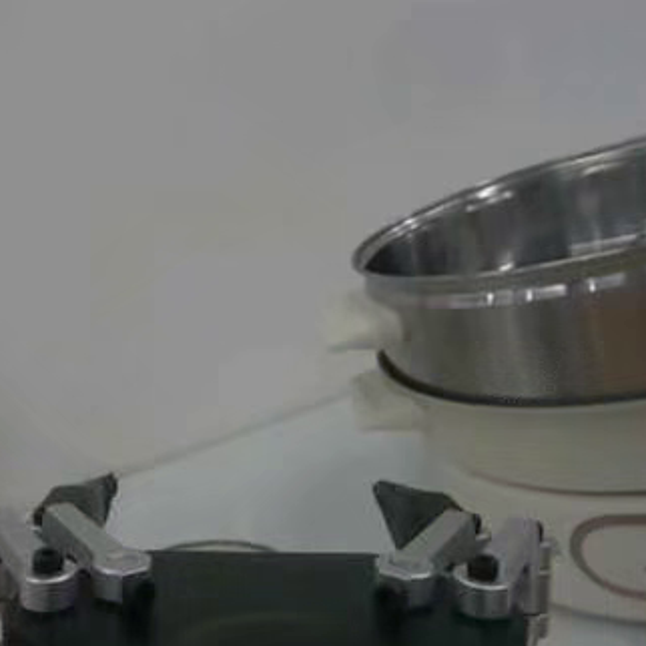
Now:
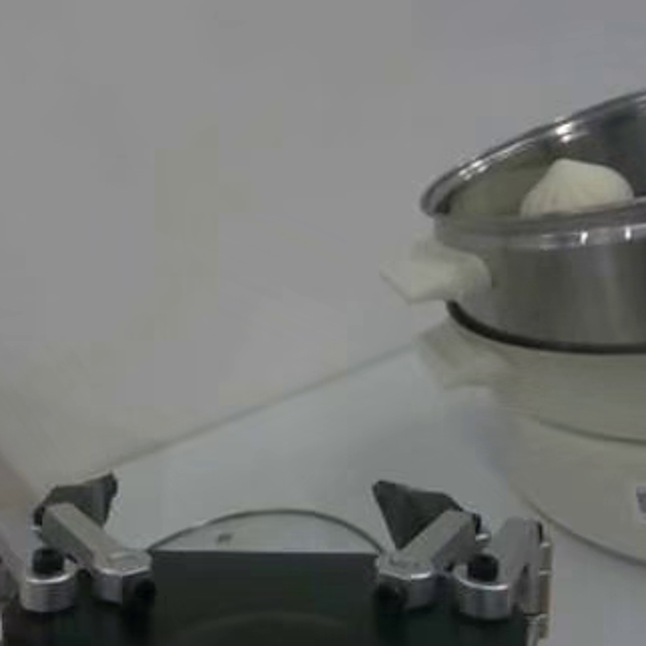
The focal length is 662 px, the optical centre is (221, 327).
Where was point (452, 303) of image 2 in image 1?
[381, 352]
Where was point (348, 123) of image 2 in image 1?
[308, 173]
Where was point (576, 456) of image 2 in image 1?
[487, 499]
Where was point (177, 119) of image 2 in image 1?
[146, 164]
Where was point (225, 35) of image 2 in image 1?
[194, 88]
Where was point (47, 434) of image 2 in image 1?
[12, 460]
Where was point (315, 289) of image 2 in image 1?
[275, 329]
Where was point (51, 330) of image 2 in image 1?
[19, 359]
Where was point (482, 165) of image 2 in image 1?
[418, 223]
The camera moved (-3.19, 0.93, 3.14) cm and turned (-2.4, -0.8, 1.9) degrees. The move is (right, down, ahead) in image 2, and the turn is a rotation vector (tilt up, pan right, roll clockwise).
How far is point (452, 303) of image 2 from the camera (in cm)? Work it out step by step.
Same point in image 1: (381, 352)
Lens distortion: small
With the camera's turn undone = (381, 352) rotated by (2.4, 0.8, -1.9) degrees = (391, 319)
Parallax in x = 391 - 452 = -61 px
Pixels from centre = 391 - 221 = 170 px
Depth = (focal length · move right - pixels from centre · move ahead) / parallax = (662 · (-3.19) - 170 · 3.14) / (-61) = (-2111.78 - 533.8) / (-61) = -2645.58 / (-61) = 43.4 cm
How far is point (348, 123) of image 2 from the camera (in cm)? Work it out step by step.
Same point in image 1: (308, 173)
Lens distortion: small
With the camera's turn undone = (308, 173) rotated by (2.4, 0.8, -1.9) degrees = (313, 140)
Parallax in x = 313 - 348 = -35 px
Pixels from centre = 313 - 221 = 92 px
Depth = (focal length · move right - pixels from centre · move ahead) / parallax = (662 · (-3.19) - 92 · 3.14) / (-35) = (-2111.78 - 288.88) / (-35) = -2400.66 / (-35) = 68.6 cm
